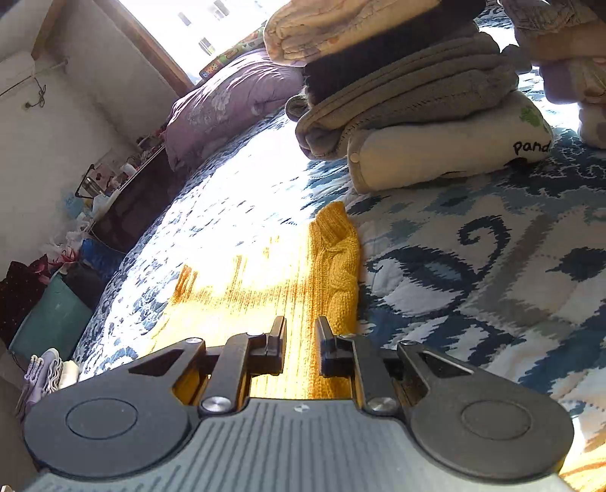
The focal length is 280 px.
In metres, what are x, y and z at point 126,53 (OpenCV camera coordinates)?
(-1.207, -1.411, 1.300)

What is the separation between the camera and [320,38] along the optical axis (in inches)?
8.50

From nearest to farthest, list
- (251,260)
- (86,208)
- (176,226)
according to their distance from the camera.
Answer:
(251,260) < (176,226) < (86,208)

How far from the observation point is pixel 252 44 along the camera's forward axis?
121.6 centimetres

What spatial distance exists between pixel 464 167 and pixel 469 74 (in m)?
0.08

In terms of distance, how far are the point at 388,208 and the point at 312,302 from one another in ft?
0.34

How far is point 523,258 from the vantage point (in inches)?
4.97

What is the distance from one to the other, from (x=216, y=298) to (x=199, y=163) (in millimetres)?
1086

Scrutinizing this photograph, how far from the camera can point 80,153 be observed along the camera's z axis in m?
1.51

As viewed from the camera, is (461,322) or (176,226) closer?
(461,322)

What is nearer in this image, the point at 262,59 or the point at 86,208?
the point at 262,59

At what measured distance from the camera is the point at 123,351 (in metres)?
0.36

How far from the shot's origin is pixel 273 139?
64.1 cm

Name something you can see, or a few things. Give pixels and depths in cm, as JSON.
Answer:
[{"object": "purple pillow", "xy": [227, 102], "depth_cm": 99.2}]

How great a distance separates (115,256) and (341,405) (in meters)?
1.52

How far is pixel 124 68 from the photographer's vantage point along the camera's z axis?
4.560 ft

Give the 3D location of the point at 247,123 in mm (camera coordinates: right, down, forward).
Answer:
(-211, -541, 1052)

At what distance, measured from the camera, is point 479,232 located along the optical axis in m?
0.16
